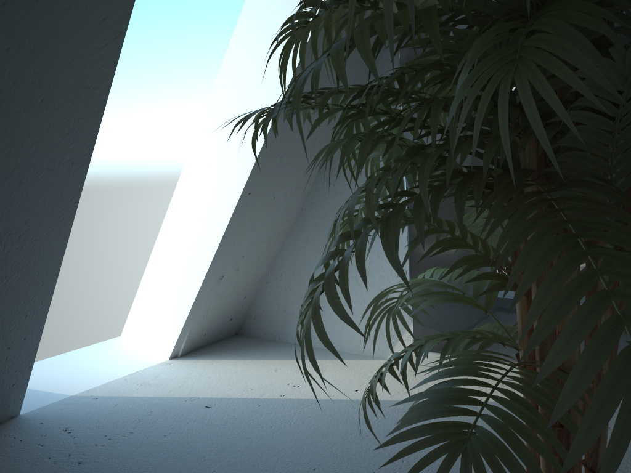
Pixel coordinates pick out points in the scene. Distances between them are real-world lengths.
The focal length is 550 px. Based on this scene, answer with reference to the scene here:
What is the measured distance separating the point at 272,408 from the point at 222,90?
1.18 meters

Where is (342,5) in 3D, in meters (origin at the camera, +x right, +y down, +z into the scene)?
(0.04, -0.36, 0.86)

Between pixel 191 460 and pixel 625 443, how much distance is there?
4.62 ft

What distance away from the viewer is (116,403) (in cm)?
202

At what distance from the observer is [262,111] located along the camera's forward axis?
85cm

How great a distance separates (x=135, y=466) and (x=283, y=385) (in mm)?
670

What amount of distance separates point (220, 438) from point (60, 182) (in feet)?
2.93

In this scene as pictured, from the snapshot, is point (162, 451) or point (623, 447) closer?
point (623, 447)

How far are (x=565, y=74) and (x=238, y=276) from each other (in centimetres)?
213

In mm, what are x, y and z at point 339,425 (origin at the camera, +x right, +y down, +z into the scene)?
(77, 596, 1720)

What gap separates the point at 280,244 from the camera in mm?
2564

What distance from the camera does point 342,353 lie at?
242 centimetres

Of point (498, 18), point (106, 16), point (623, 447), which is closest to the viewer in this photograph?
point (623, 447)

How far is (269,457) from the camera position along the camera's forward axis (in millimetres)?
1555

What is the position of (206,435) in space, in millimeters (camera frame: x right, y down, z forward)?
(-344, 625, 1719)

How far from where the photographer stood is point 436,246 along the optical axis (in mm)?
766

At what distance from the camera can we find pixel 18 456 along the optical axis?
65.4 inches

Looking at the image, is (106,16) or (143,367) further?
(143,367)

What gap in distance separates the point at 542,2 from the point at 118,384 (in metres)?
2.13

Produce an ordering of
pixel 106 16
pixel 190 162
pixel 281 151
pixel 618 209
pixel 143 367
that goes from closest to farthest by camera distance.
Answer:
pixel 618 209
pixel 106 16
pixel 281 151
pixel 190 162
pixel 143 367

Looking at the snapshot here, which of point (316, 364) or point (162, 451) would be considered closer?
point (316, 364)

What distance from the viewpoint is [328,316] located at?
247cm

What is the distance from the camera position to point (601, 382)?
41 cm
